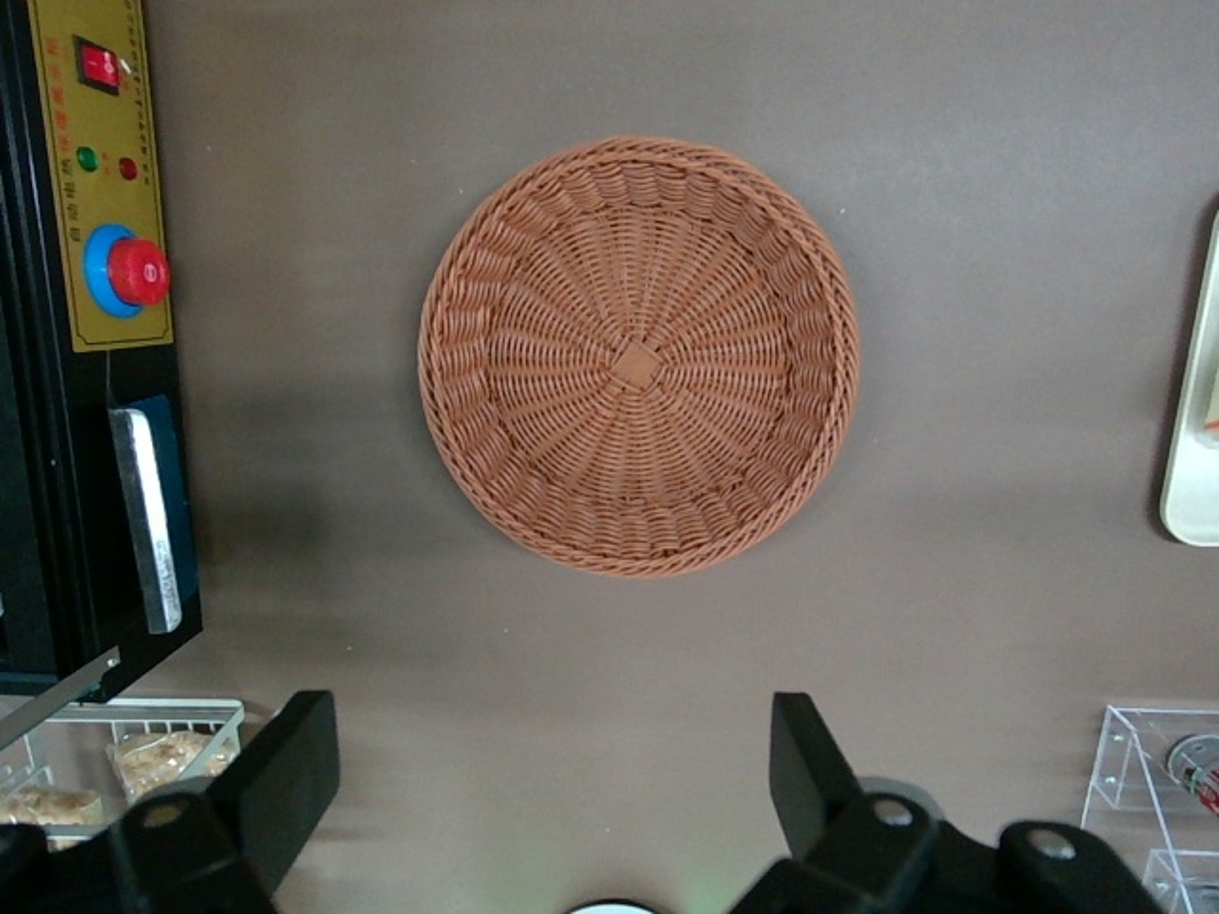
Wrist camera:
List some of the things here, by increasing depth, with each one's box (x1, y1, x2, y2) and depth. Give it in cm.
round wicker basket: [419, 137, 859, 577], 53.1 cm
clear plastic food package: [0, 785, 105, 826], 54.5 cm
clear plastic food package: [109, 729, 236, 802], 60.8 cm
white wire basket: [0, 697, 246, 845], 65.0 cm

